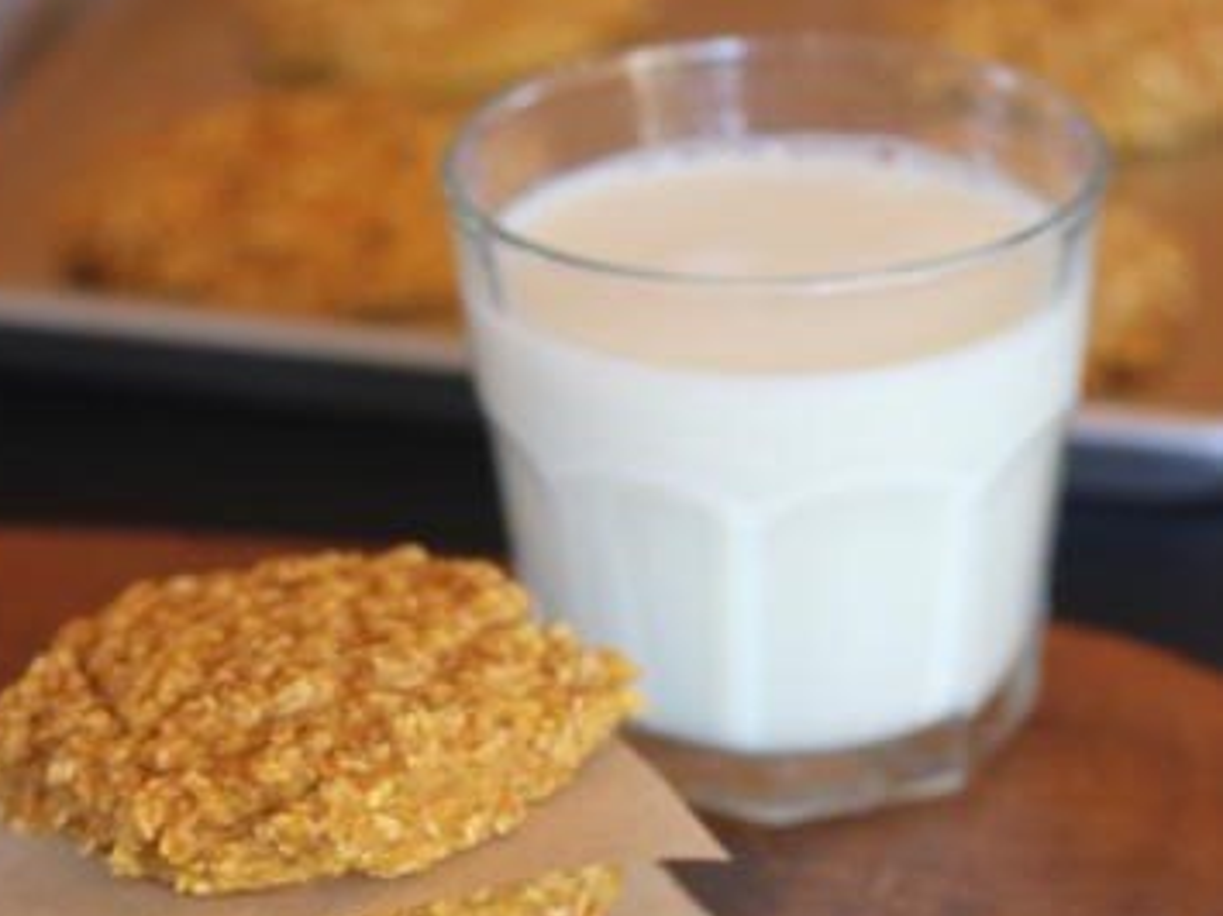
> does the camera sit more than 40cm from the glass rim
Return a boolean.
True
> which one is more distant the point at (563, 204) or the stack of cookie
point at (563, 204)
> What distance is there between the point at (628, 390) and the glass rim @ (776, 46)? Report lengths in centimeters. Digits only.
8.0
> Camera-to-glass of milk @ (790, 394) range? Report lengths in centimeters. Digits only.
61.6
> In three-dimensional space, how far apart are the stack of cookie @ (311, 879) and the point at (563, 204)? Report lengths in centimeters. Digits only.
14.1
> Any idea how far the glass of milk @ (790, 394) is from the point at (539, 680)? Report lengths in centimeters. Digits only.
6.1
